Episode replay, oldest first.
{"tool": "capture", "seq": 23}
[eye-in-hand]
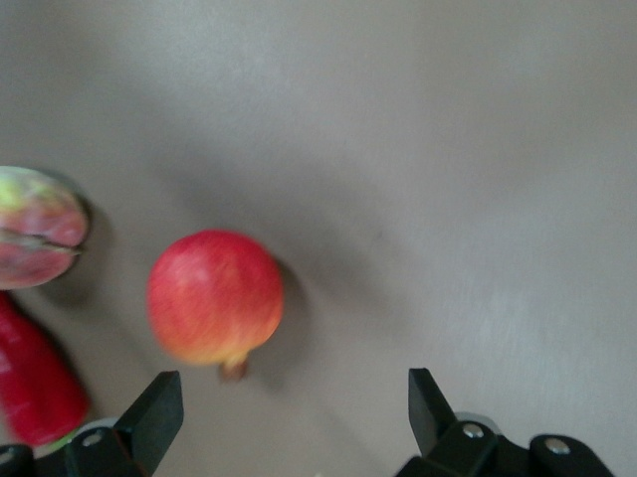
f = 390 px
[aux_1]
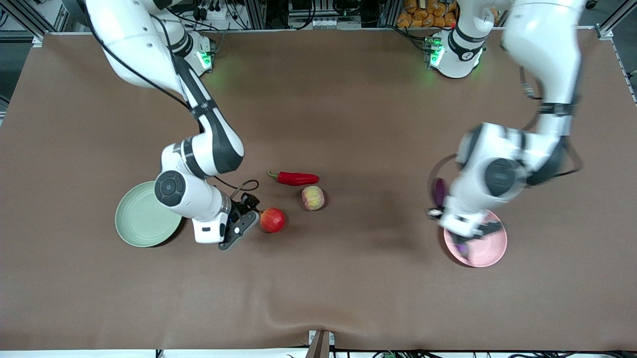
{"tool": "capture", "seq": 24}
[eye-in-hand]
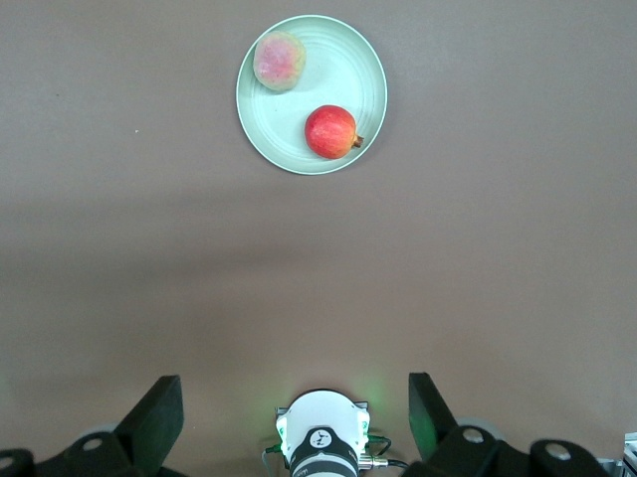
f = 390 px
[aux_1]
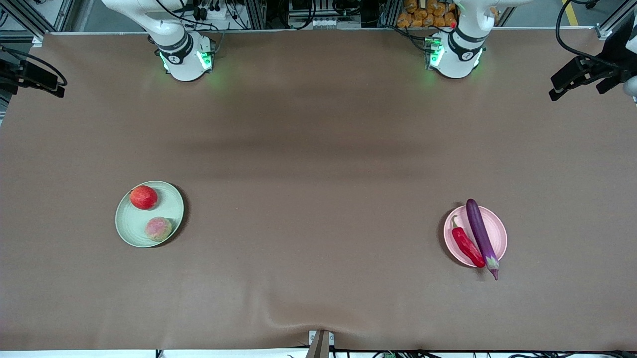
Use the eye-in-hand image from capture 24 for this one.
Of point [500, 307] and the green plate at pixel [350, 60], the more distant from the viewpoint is point [500, 307].
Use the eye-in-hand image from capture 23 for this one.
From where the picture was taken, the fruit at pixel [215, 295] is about 0.197 metres away.
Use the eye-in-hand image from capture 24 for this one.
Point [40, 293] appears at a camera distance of 0.688 metres.
